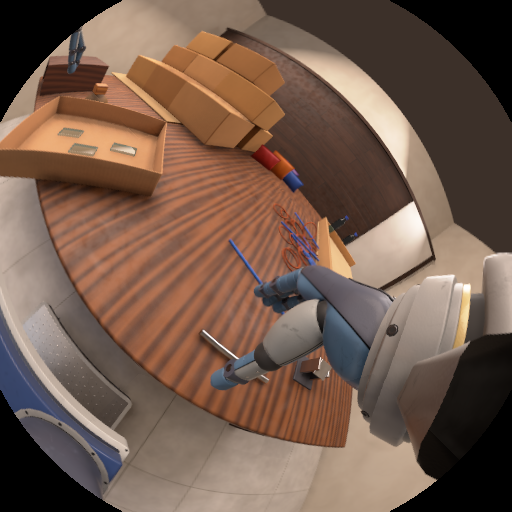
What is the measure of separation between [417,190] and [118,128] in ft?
11.326

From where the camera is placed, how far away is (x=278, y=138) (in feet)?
6.008

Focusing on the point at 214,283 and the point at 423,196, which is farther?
the point at 423,196

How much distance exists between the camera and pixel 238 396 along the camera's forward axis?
279 mm

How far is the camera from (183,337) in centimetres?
28.2

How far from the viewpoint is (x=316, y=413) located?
37.3 cm

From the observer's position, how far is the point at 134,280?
0.266m

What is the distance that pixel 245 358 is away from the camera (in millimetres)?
90

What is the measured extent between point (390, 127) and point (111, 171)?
3168 millimetres

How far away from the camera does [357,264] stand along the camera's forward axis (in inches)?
87.94

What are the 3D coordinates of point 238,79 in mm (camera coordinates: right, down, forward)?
(-107, -1078, 665)

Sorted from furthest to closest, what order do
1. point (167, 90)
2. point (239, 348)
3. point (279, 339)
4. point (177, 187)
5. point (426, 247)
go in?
1. point (426, 247)
2. point (167, 90)
3. point (177, 187)
4. point (239, 348)
5. point (279, 339)

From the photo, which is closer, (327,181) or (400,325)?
(400,325)

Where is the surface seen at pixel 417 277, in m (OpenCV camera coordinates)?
(2.509, 0.334, 1.861)

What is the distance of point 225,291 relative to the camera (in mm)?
414

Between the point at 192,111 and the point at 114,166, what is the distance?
691mm

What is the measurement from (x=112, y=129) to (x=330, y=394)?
1.255 meters

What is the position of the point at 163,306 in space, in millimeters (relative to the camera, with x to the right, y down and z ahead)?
(-174, 95, 286)

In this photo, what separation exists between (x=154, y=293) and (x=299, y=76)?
8.617 feet

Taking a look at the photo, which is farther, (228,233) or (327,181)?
(327,181)

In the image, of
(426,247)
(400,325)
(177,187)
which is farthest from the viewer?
(426,247)

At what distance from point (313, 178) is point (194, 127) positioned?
1.654 meters

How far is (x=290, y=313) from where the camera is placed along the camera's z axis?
0.080 meters
